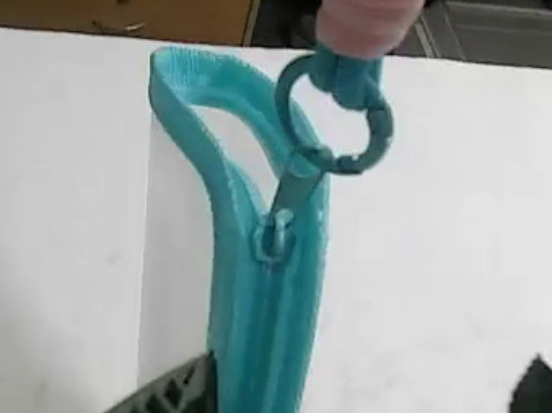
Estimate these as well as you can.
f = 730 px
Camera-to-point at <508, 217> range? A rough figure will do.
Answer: Roughly 48 centimetres
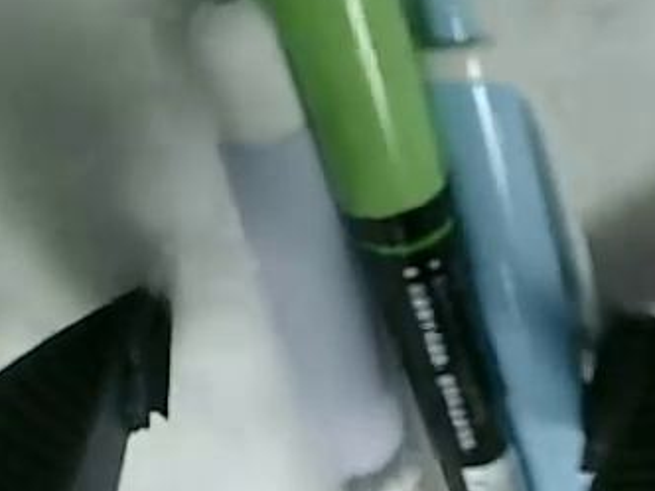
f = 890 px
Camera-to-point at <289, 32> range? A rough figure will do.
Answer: Roughly 11 centimetres
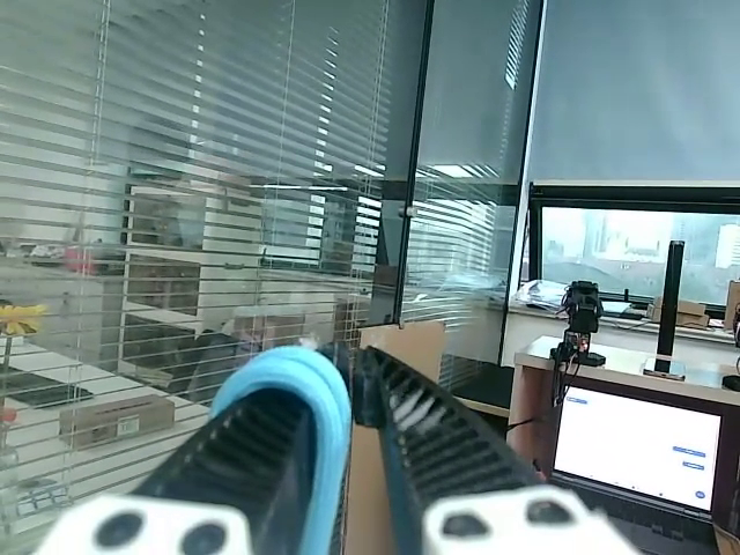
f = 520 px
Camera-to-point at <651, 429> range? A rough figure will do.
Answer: Roughly 117 centimetres
